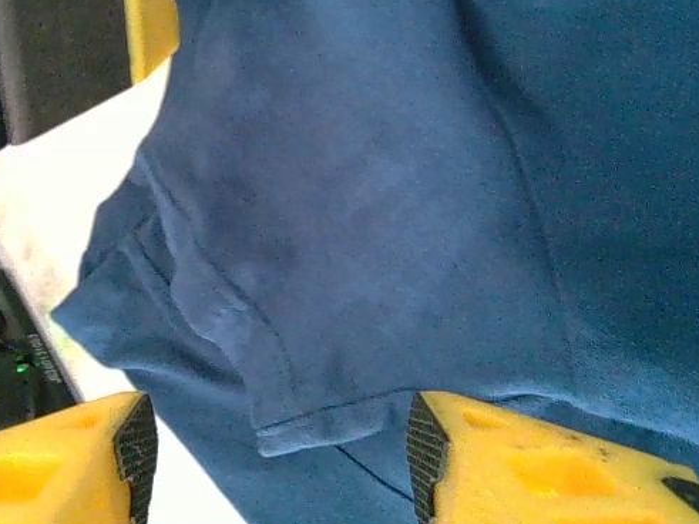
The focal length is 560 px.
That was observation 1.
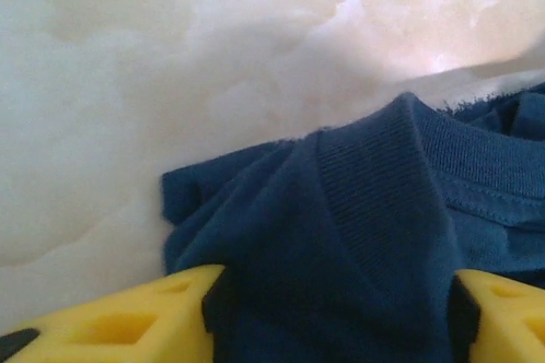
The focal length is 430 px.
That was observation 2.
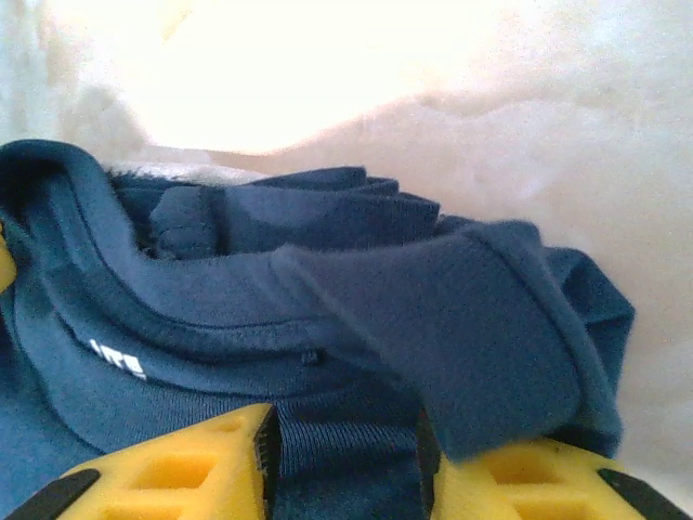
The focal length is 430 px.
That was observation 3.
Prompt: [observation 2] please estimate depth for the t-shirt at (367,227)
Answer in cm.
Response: 9.1 cm

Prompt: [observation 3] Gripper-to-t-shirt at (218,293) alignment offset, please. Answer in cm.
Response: 3.4 cm left, 1.8 cm up

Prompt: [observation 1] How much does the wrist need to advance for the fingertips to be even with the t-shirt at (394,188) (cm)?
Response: 8.9 cm

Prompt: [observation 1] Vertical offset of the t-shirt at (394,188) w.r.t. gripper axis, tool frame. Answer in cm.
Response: 0.3 cm up

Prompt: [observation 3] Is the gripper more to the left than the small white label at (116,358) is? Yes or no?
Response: no

